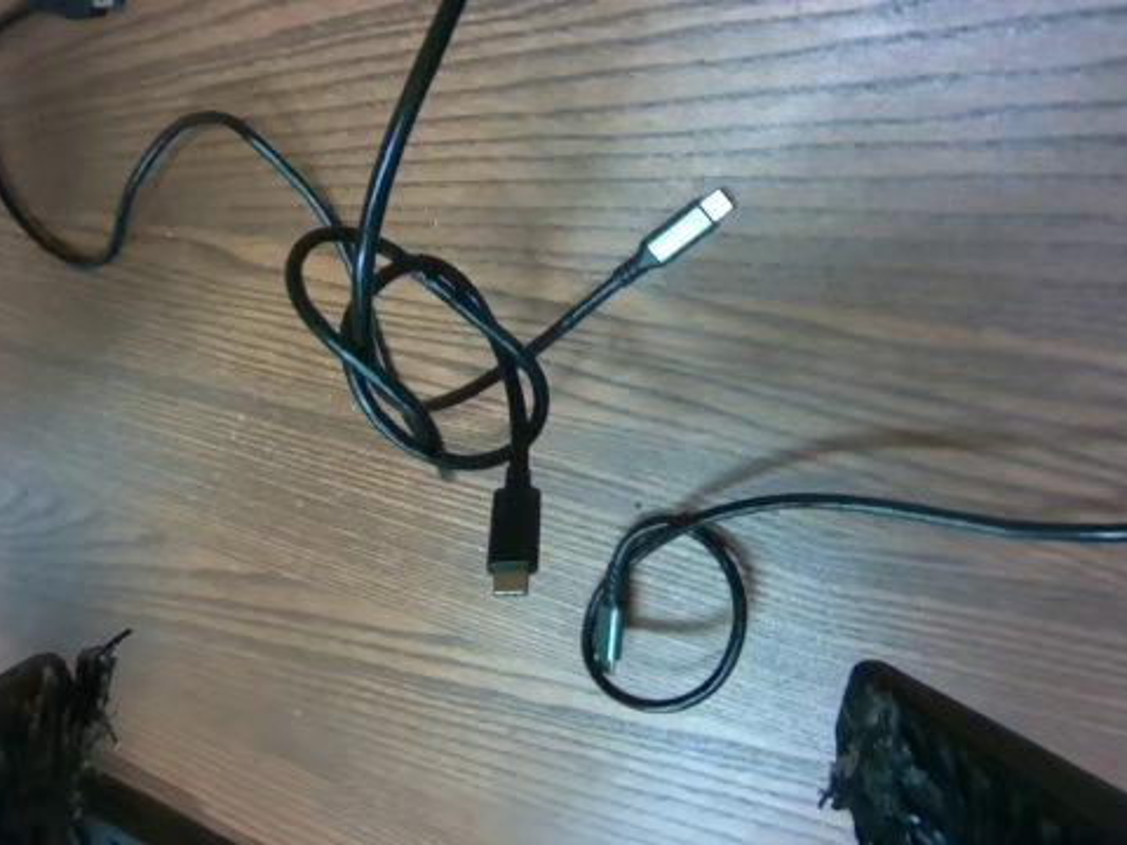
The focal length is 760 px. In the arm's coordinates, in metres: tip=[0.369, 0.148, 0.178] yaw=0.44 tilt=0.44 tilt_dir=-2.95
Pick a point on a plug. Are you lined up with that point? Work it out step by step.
Plug: at (517, 496)
Going straight down, the gripper lands at: (704, 363)
Error right in the picture ~ -0.029 m
Error up in the picture ~ -0.015 m
Picture right, in the arm's axes = (cos(yaw), sin(yaw)) = (cos(0.44), sin(0.44)) = (0.905, 0.426)
Picture up, in the arm's axes = (-sin(yaw), cos(yaw)) = (-0.426, 0.905)
Move = error right * picture right + error up * picture up = -0.029 * (0.905, 0.426) + (-0.015) * (-0.426, 0.905) = (-0.020, -0.026) m
Goal = tip + move = (0.369, 0.148) + (-0.020, -0.026) = (0.349, 0.122) m
Distance to move = sqrt((-0.020)**2 + (-0.026)**2) = 0.033 m
Lined up (within 0.02 m)? 0.033 >= 0.02, so no
